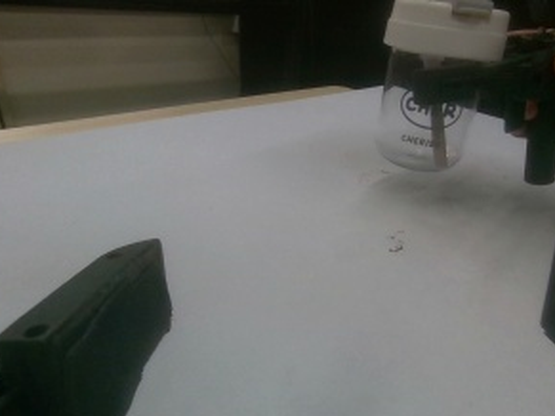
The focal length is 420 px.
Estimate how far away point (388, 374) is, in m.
0.182
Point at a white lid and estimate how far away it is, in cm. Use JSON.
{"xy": [433, 29], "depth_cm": 26.2}
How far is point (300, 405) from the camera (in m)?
0.164
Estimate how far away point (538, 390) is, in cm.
18.4
